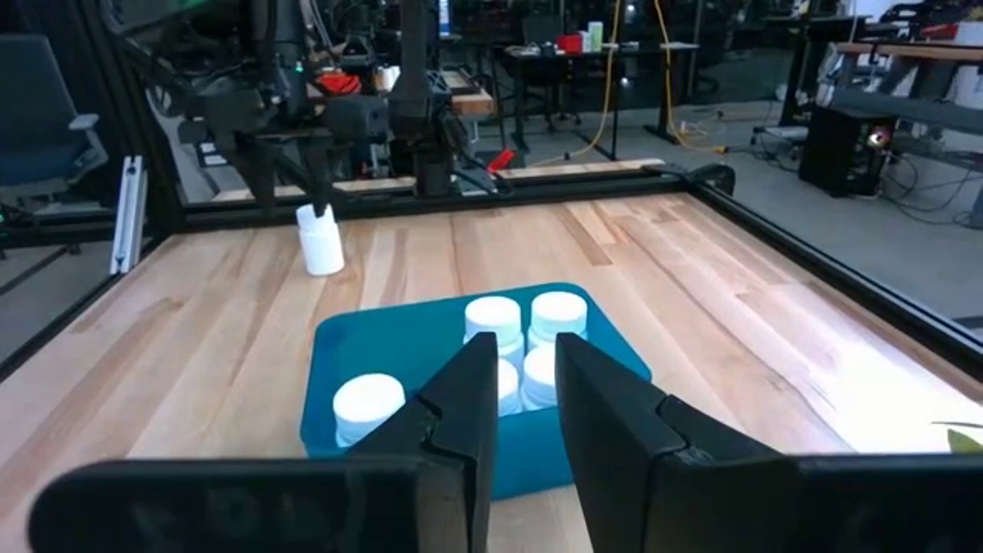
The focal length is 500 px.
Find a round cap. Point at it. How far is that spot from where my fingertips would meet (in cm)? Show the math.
Where the fingertips would meet: pixel (535, 359), depth ≈ 10.9 cm
Round cap: pixel (493, 314), depth ≈ 32.0 cm
Ahead = object depth - fingertip depth = 32.0 - 10.9 = 21.1 cm
Right of the fingertips ≈ -0.6 cm
Down from the fingertips ≈ 0.7 cm
Straight-line distance = √(ahead² + right² + down²) = √(21.1² + (-0.6)² + 0.7²) = 21.1 cm
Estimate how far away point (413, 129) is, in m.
0.62
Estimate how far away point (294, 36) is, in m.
0.43
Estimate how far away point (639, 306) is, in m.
0.46
